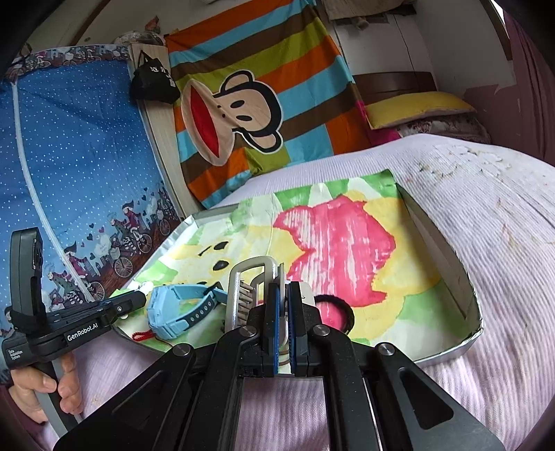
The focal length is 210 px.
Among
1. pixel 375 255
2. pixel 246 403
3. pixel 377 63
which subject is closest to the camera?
pixel 246 403

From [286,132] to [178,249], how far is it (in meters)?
1.213

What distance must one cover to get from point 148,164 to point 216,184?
452 millimetres

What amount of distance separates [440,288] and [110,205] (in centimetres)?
106.8

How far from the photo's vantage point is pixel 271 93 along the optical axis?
4.068 ft

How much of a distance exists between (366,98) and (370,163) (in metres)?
1.249

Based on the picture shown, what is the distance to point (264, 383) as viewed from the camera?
0.421 feet

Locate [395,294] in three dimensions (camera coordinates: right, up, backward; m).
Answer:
(0.100, -0.052, -0.159)

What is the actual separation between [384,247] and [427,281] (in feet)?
0.214

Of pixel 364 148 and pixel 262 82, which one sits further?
pixel 262 82

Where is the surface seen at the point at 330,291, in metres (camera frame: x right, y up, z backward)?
(0.047, -0.052, -0.186)

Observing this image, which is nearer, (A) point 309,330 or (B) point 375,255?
(A) point 309,330

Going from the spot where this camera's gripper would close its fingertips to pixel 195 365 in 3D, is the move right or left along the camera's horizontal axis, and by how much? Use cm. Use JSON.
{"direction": "left", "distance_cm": 2.9}

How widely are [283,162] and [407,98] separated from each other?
2.837 ft

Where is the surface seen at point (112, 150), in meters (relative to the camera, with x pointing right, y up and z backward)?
(-0.789, 0.400, -0.727)

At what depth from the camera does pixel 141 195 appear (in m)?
0.896

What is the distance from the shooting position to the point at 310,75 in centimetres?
113.2

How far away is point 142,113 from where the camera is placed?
3.076 ft

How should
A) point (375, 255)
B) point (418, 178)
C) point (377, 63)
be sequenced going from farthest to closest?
point (377, 63) > point (418, 178) > point (375, 255)

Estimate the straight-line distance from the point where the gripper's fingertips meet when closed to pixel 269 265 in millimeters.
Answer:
21

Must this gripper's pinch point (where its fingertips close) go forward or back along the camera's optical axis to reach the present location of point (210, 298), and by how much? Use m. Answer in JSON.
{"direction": "forward", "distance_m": 0.063}

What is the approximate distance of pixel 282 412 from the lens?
0.108 meters

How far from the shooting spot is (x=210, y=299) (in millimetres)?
192

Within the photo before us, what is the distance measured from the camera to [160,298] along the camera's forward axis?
177 mm

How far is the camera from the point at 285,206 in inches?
12.31

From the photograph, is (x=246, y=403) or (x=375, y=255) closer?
(x=246, y=403)

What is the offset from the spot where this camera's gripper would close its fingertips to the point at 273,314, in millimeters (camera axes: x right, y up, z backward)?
(-4, 1, 40)
